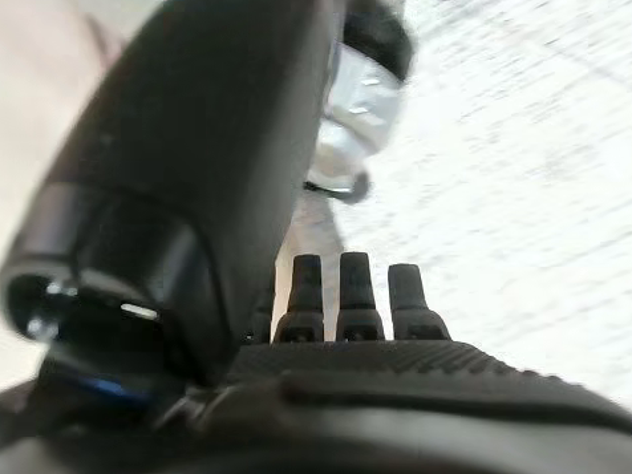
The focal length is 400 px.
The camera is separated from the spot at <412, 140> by 54.0 cm.
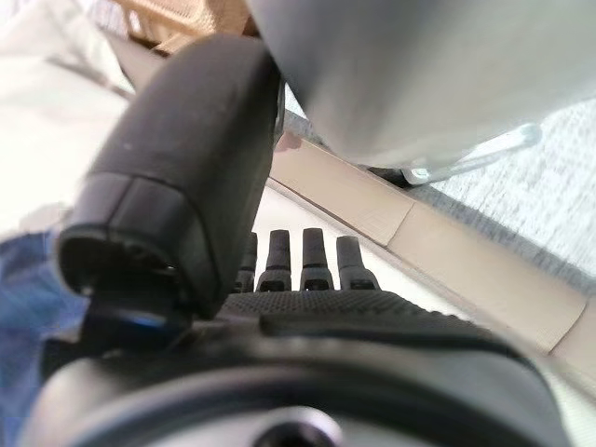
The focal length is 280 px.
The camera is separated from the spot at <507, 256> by 33.2 cm.
